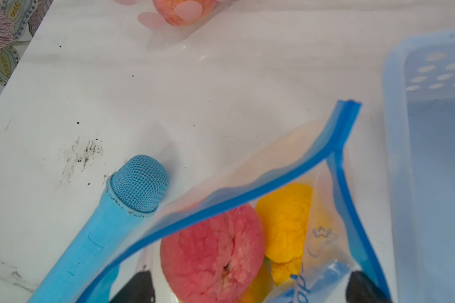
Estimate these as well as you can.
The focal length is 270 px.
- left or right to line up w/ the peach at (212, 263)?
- left
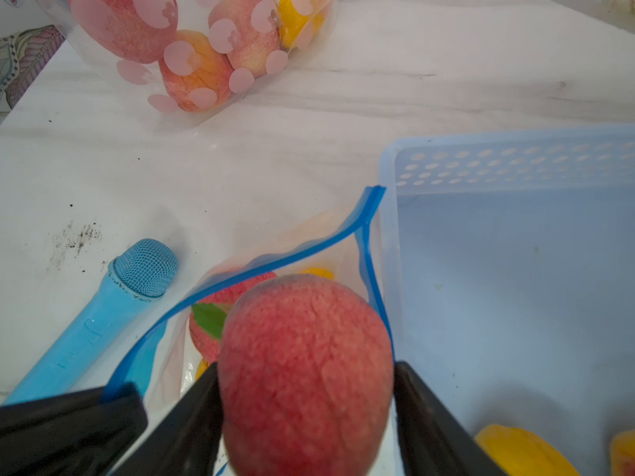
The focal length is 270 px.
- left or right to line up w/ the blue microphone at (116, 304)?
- left
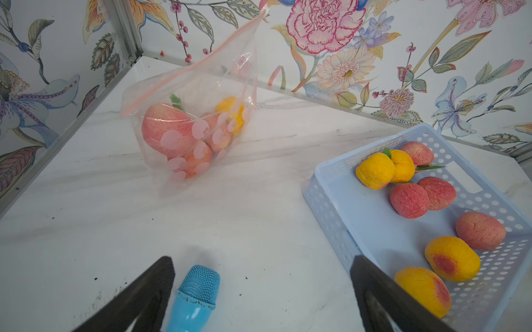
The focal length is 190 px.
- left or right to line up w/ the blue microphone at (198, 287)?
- left
